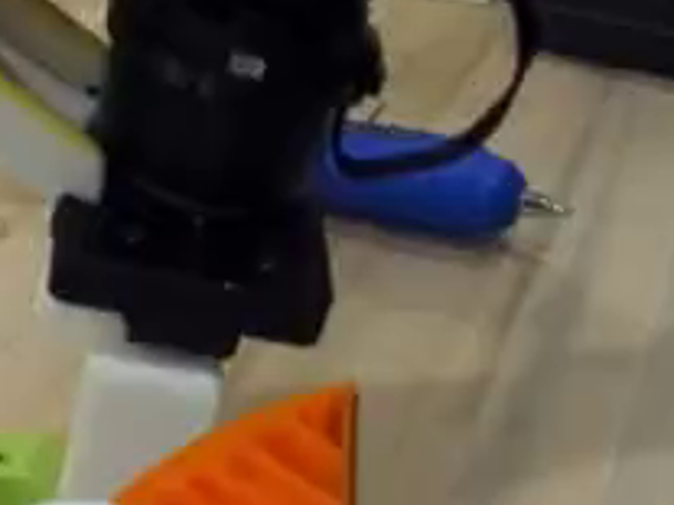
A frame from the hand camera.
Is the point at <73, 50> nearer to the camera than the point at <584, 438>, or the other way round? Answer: the point at <73, 50>
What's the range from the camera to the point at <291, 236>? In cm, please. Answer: 27.7 cm
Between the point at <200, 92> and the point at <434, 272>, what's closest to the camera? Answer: the point at <200, 92>
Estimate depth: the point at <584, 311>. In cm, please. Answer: 53.4 cm
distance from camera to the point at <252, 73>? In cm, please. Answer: 25.2 cm
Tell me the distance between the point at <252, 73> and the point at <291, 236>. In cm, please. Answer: 4.3 cm
